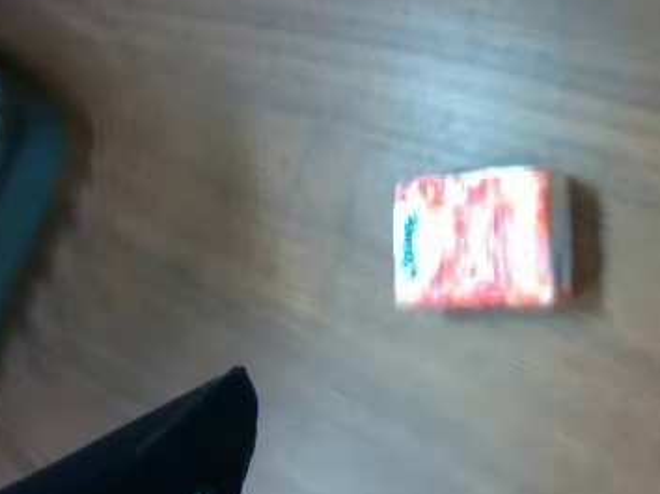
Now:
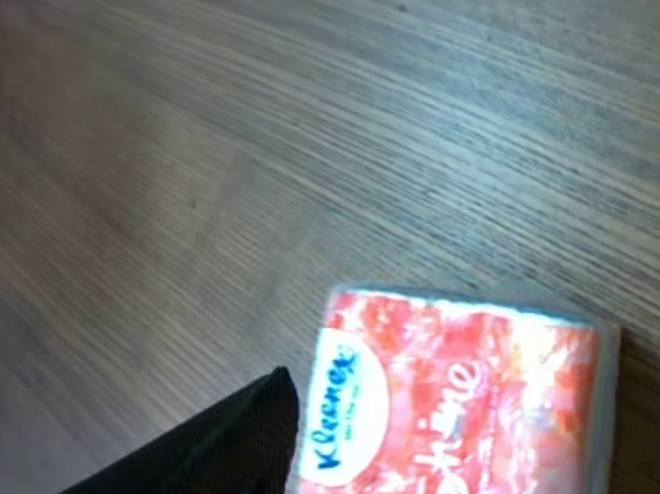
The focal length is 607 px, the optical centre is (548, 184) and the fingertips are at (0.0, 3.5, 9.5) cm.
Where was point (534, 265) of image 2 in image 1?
[514, 154]
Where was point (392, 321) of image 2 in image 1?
[436, 190]
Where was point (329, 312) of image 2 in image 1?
[396, 193]
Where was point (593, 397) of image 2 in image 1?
[554, 208]
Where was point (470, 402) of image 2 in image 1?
[486, 224]
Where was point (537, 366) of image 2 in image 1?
[520, 195]
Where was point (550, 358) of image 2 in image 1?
[527, 190]
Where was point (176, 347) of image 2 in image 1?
[294, 257]
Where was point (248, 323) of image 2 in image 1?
[340, 230]
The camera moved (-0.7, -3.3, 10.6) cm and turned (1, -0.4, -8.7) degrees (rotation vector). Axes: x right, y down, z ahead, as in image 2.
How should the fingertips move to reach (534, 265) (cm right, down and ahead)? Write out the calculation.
In image 1: (514, 154)
Lens distortion: small
Corrected for the turn = (514, 154) rotated by (-1, 0.4, 8.7) degrees = (522, 160)
Shift in y = 160 - 265 = -105 px
Pixels from centre = 160 - 184 = -24 px
Depth = (focal length × move down - pixels from centre × move ahead) / shift = (607 × (-3.3) - (-24) × 10.6) / (-105) = (-2003.1 - (-254.4)) / (-105) = -1748.7 / (-105) = 16.7 cm
Right of the camera = (x - centre x) × depth / focal length = (534 - 548) × 16.7 / 607 = -0.4 cm
Down from the camera = (y - centre y) × depth / focal length = (265 - 184) × 16.7 / 607 = 2.2 cm
Offset = (right, down, depth) - fingertips = (-0.4, 2.2, 16.7) - (0.0, 3.5, 9.5) = (-0.4, -1.3, 7.2) cm
Between the fingers? no
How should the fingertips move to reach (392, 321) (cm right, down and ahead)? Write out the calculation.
In image 1: (436, 190)
Lens distortion: small
Corrected for the turn = (436, 190) rotated by (-1, 0.4, 8.7) degrees = (440, 184)
Shift in y = 184 - 321 = -137 px
Pixels from centre = 184 - 184 = 0 px
Depth = (focal length × move down - pixels from centre × move ahead) / shift = (607 × (-3.3) - 0 × 10.6) / (-137) = (-2003.1 - 0) / (-137) = -2003.1 / (-137) = 14.6 cm
Right of the camera = (x - centre x) × depth / focal length = (392 - 548) × 14.6 / 607 = -3.8 cm
Down from the camera = (y - centre y) × depth / focal length = (321 - 184) × 14.6 / 607 = 3.3 cm
Offset = (right, down, depth) - fingertips = (-3.8, 3.3, 14.6) - (0.0, 3.5, 9.5) = (-3.8, -0.2, 5.1) cm
Between the fingers? no
